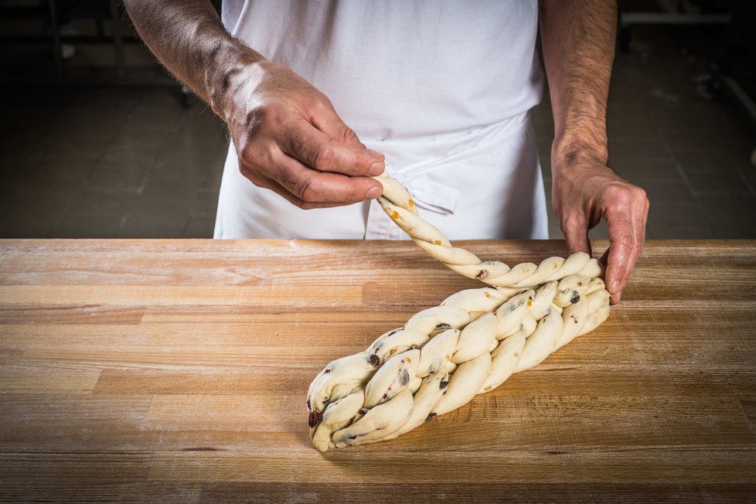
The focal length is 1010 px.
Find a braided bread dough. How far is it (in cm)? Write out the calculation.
Location: (453, 338)
Endpoints: (309, 424), (594, 260)
Apparent size = sqrt((594 - 309)^2 + (424 - 260)^2) = 329 px
Real size ≈ 28.0 cm
Depth = focal length * real size / apparent size = 1010 * 28.0 / 329 = 86.0 cm
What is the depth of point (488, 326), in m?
0.87
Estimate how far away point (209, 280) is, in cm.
97.6
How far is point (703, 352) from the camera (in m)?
0.90
